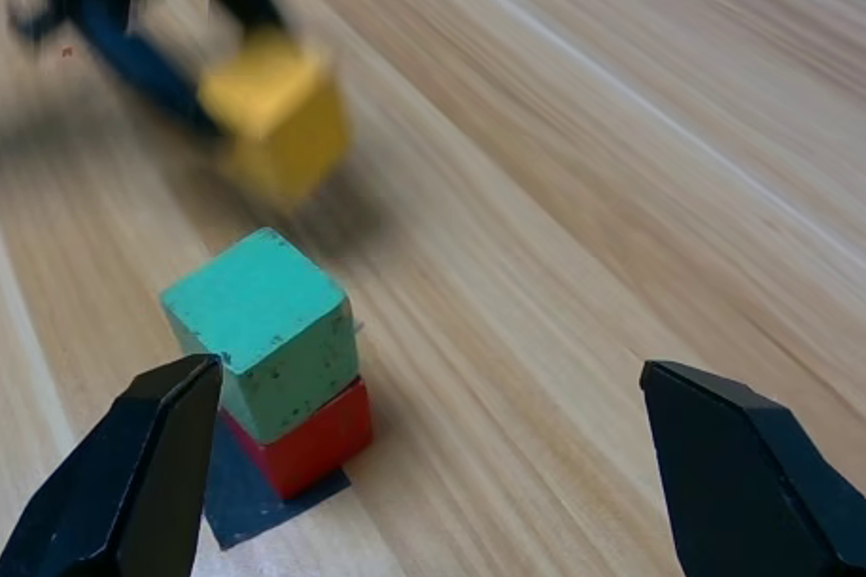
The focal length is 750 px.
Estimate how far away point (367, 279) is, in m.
0.321
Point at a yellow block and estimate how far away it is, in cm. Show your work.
Pixel: (273, 97)
Edges: (247, 40), (309, 194)
Apparent size = √((309 − 247)² + (194 − 40)²) = 166 px
Real size ≈ 6.3 cm
Depth = focal length × real size / apparent size = 750 × 6.3 / 166 = 28.5 cm
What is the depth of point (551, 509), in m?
0.249
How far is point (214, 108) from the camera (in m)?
0.272
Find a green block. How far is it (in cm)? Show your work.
Pixel: (259, 309)
Edges: (217, 257), (323, 404)
Apparent size = √((323 − 217)² + (404 − 257)²) = 181 px
Real size ≈ 5.4 cm
Depth = focal length × real size / apparent size = 750 × 5.4 / 181 = 22.4 cm
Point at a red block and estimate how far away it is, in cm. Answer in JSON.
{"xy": [335, 432], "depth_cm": 24.8}
